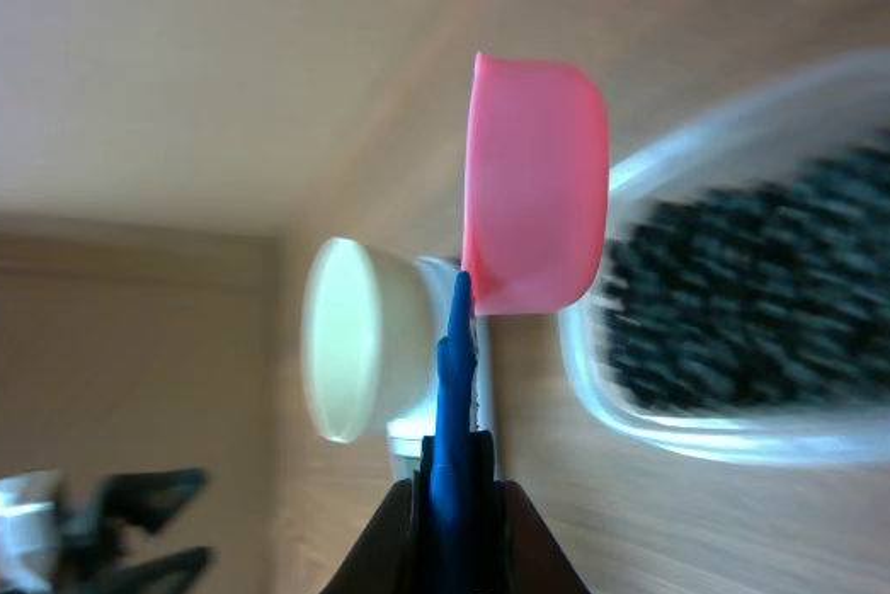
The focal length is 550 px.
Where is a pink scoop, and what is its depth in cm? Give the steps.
Location: (540, 130)
Opposite edges: (529, 311), (542, 61)
Size in pixels = sqrt((542 - 529)^2 + (311 - 61)^2) = 250 px
Actual size ≈ 6.1 cm
Distance from the camera = focal length * actual size / size in pixels = 550 * 6.1 / 250 = 13.4 cm
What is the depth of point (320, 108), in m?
0.711
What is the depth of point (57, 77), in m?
0.618
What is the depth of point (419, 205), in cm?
56.9
